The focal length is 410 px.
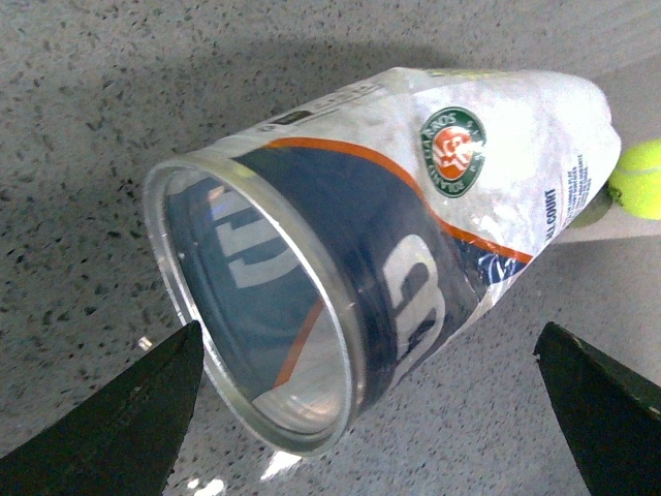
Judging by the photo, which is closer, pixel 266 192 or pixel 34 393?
pixel 266 192

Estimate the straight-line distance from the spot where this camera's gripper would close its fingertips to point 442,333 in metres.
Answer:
0.024

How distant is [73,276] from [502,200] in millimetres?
131

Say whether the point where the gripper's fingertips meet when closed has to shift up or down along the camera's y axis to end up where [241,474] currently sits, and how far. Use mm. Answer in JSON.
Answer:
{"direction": "down", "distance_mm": 52}

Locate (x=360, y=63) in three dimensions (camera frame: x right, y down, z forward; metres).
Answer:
(0.015, -0.091, 0.196)

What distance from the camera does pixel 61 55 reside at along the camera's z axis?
117mm

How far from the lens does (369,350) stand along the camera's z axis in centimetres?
8.4

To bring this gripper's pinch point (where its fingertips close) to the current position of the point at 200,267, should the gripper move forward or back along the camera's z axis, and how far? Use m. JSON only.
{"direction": "forward", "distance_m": 0.026}

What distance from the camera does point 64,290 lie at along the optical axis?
11.2cm

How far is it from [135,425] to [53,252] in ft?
0.211

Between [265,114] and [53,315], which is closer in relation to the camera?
[53,315]

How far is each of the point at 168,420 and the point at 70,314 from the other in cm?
5.0

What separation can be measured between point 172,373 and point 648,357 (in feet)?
1.593

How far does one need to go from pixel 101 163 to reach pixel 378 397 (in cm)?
10.2

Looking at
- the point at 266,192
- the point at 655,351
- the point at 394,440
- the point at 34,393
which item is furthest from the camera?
the point at 655,351

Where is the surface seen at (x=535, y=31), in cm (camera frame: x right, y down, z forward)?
(16.7, -18.1, 33.2)

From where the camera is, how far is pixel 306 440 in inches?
4.67

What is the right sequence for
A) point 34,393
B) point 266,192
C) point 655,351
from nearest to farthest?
point 266,192, point 34,393, point 655,351

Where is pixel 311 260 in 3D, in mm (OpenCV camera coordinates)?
(-3, 1, 78)

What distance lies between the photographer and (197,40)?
144mm

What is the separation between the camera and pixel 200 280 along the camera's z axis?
0.129 metres

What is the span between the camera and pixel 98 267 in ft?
0.384

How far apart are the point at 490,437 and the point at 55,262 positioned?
0.734ft

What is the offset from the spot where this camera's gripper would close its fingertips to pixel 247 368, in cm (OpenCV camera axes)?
(-3.5, 1.5, 3.1)

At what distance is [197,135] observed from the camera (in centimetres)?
14.0

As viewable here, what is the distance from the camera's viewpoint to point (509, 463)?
0.775 feet
